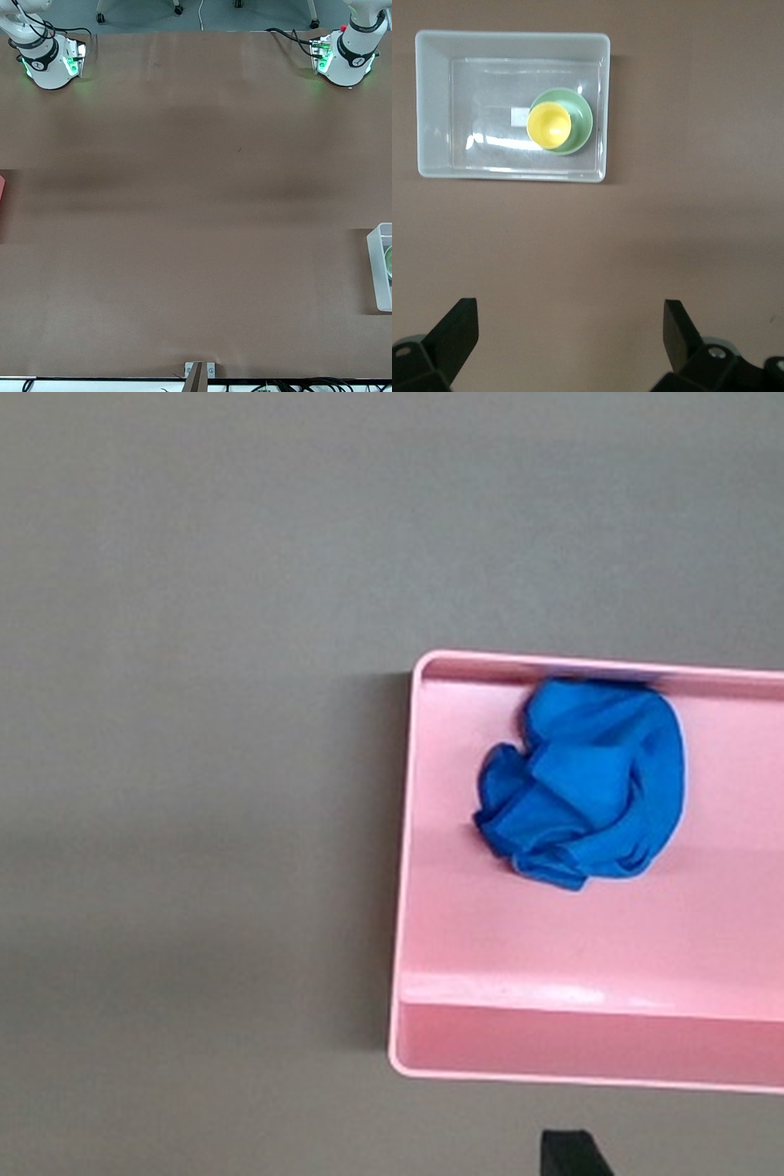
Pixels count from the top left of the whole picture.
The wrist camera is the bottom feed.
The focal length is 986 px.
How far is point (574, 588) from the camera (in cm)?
63.2
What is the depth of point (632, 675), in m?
0.59
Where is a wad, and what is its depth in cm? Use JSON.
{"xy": [587, 784], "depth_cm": 60.6}
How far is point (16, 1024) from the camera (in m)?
0.67
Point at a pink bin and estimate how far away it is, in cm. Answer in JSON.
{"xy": [665, 943], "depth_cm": 65.9}
